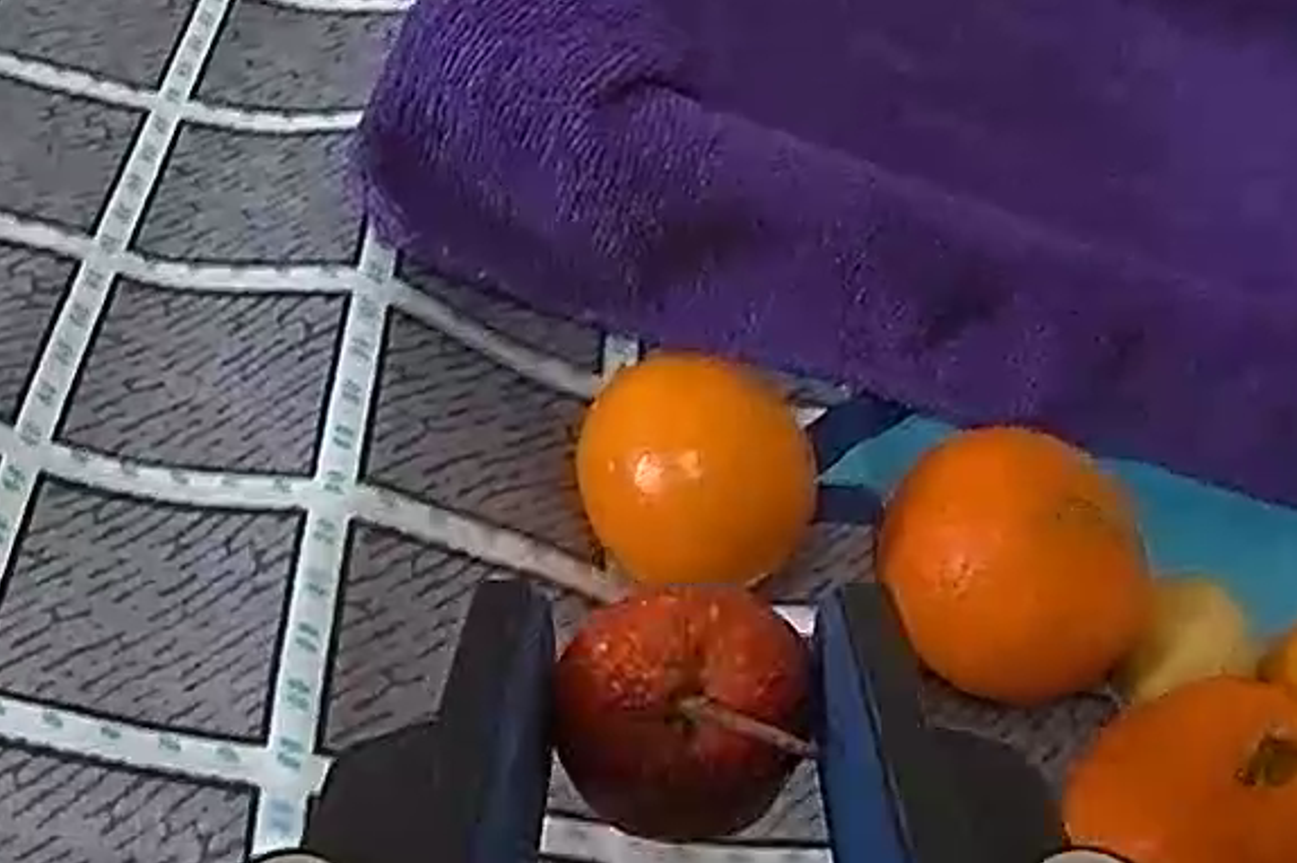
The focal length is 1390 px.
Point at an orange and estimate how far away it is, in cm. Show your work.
Position in the image: (1008, 543)
Opposite edges: (954, 436), (1076, 691)
Span in the image = sqrt((1076 - 954)**2 + (691 - 436)**2) = 283 px
Real span ~ 4.0 cm
Depth = focal length * real span / span in the image = 1390 * 4.0 / 283 = 19.6 cm
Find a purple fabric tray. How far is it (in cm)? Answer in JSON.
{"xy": [843, 75], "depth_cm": 29.6}
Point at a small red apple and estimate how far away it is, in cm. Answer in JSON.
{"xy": [681, 696], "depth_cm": 11.1}
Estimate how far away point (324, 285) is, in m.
0.201
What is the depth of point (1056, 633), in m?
0.180
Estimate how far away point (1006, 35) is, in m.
0.344
